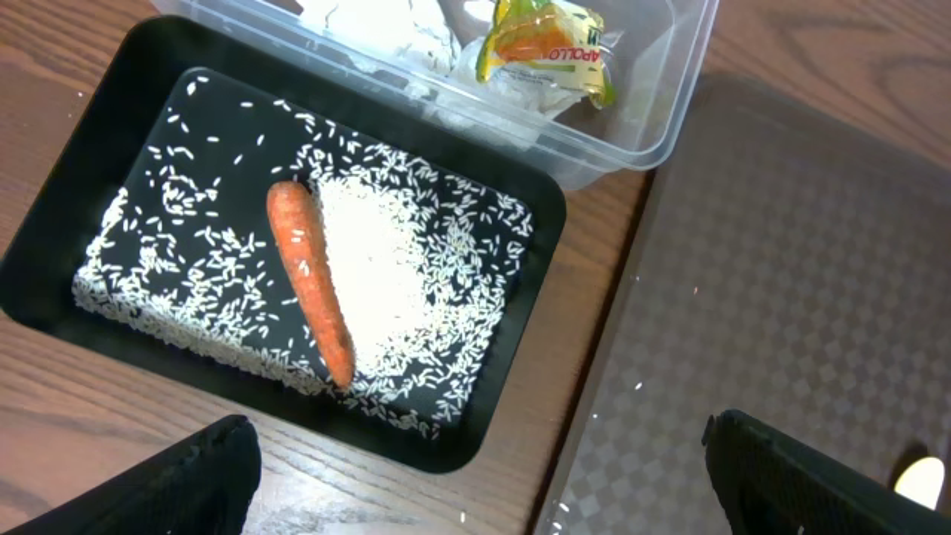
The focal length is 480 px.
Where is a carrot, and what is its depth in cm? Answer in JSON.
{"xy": [294, 228], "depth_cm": 28.2}
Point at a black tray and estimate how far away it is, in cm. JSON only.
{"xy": [170, 45], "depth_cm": 28.7}
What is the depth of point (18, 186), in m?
0.29
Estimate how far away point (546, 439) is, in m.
0.32
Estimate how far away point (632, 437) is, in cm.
32.4
